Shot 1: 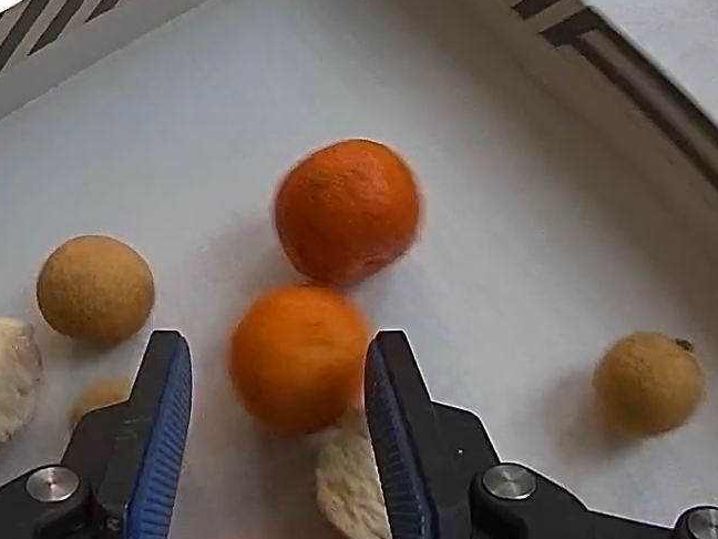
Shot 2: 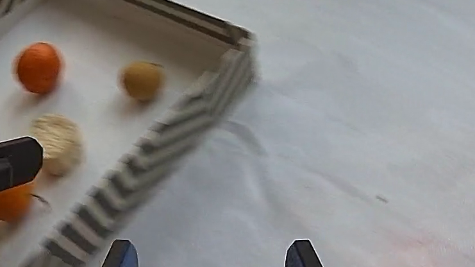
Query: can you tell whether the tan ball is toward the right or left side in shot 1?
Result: left
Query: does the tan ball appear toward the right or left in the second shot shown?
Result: left
